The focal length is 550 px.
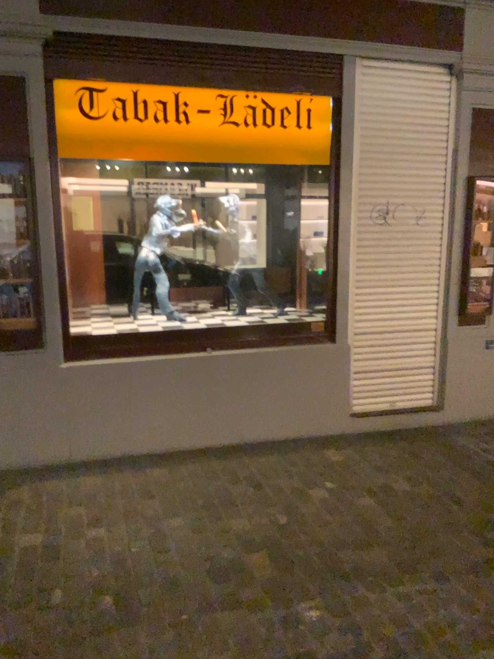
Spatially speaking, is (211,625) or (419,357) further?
(419,357)

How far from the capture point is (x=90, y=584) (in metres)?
2.32

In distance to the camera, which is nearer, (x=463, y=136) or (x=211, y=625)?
(x=211, y=625)

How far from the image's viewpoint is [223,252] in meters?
3.98

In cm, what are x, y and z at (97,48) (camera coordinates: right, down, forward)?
(-86, -159, 318)

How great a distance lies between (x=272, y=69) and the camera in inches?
138

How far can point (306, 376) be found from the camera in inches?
153

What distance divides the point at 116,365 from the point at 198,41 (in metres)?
2.04

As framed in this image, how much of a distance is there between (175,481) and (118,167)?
1.97m

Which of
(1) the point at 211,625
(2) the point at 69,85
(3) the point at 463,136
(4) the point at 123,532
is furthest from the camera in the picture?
(3) the point at 463,136

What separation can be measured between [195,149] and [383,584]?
2674 millimetres

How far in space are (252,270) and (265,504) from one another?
5.75 feet

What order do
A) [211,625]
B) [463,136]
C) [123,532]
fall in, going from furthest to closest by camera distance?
[463,136]
[123,532]
[211,625]

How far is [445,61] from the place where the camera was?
3.78m

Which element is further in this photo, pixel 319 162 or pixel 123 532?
pixel 319 162

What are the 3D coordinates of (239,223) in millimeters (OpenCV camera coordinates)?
(-48, -703, 3924)

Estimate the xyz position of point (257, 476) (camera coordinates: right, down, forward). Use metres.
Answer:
(0.07, 0.93, 3.31)

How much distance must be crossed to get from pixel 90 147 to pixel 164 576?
2.44m

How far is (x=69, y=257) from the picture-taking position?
11.2 feet

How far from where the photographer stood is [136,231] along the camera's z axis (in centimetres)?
353

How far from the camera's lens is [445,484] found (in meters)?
3.25

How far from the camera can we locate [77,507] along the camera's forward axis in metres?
2.91

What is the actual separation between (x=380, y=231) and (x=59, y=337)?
2.30 metres
